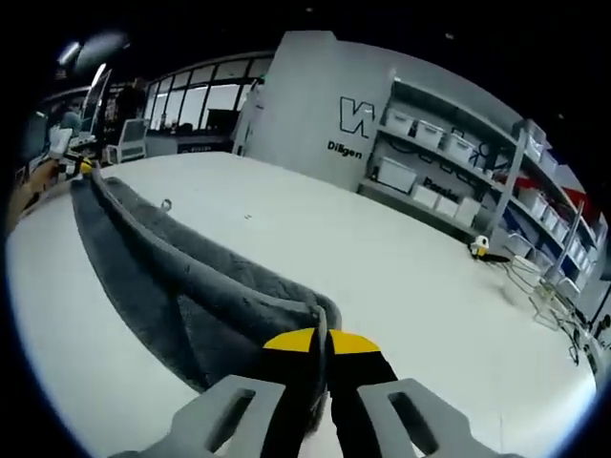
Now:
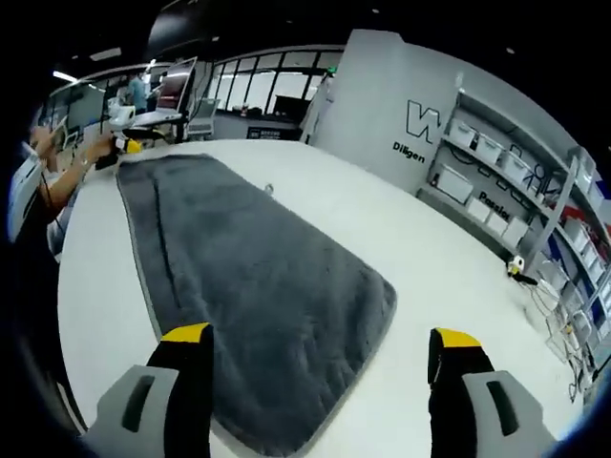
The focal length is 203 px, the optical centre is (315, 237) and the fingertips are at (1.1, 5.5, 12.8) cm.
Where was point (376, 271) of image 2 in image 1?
[304, 286]
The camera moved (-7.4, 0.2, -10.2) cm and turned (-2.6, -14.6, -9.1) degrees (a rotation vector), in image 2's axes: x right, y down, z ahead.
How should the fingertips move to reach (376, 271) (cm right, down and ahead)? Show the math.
In image 1: (304, 286)
Lens distortion: too large to triangulate
Estimated depth ≈ 32.1 cm
Right of the camera ≈ 10.0 cm
Down from the camera ≈ 5.7 cm
Offset = (right, down, depth) - fingertips = (10.0, 5.7, 32.1) - (1.1, 5.5, 12.8) = (8.9, 0.2, 19.3) cm
Would the fingertips close on that exact spot? no
